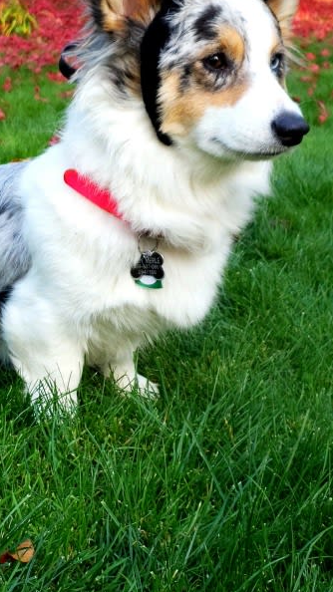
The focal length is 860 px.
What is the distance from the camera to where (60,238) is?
227 centimetres

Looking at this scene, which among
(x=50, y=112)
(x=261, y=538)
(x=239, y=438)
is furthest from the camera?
(x=50, y=112)

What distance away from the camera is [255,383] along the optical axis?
8.55ft

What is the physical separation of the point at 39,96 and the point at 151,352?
147 inches

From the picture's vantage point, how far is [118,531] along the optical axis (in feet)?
6.31

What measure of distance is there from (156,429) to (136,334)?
0.30 meters

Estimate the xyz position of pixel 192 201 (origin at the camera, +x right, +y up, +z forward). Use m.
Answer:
(0.07, 0.25, 2.29)

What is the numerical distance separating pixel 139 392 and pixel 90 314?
1.16ft

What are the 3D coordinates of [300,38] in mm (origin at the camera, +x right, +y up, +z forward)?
(1449, 2784, 9114)

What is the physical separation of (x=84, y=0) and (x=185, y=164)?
0.50 meters

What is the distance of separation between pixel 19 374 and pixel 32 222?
46 centimetres

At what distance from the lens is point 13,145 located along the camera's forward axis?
16.0 ft

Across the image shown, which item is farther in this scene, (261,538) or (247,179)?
(247,179)

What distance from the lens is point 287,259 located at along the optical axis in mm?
3686

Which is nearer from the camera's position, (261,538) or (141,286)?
(261,538)

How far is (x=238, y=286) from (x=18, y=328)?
3.98 ft

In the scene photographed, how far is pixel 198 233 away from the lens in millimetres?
2326

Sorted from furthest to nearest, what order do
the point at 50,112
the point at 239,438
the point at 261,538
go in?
the point at 50,112 > the point at 239,438 > the point at 261,538

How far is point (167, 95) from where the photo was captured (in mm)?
2123

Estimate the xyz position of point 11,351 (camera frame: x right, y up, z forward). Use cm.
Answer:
(-44, -16, 246)

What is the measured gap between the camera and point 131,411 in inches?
96.8

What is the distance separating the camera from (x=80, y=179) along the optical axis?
227 cm

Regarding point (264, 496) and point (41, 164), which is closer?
point (264, 496)
